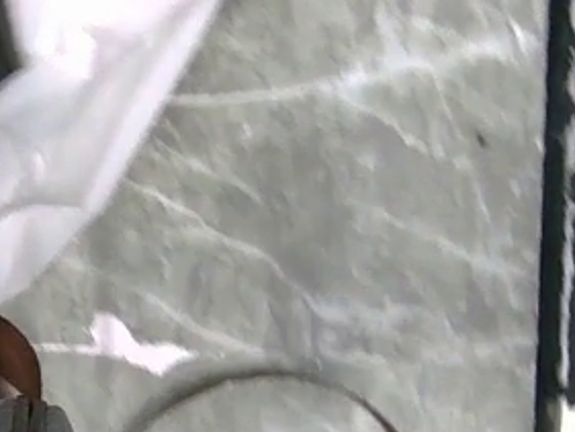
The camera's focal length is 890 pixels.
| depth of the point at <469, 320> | 0.29 m |
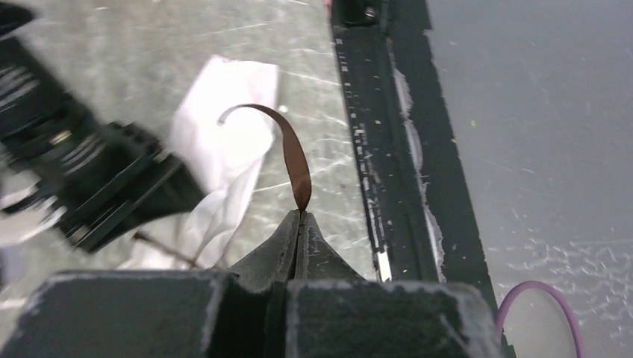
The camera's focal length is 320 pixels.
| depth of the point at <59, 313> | 0.03 m |
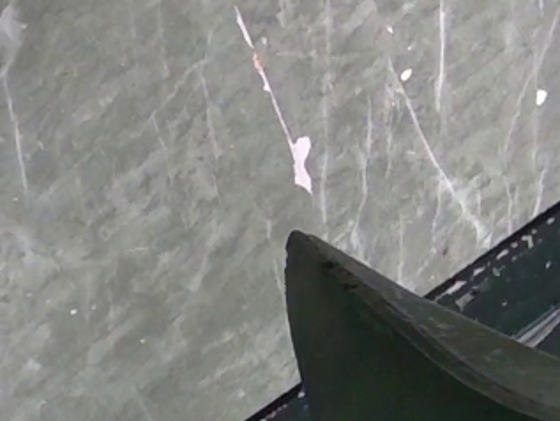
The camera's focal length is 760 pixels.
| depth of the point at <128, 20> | 0.37 m |
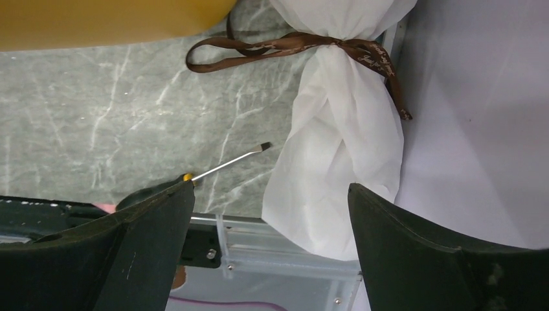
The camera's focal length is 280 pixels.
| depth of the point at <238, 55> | 0.26 m |
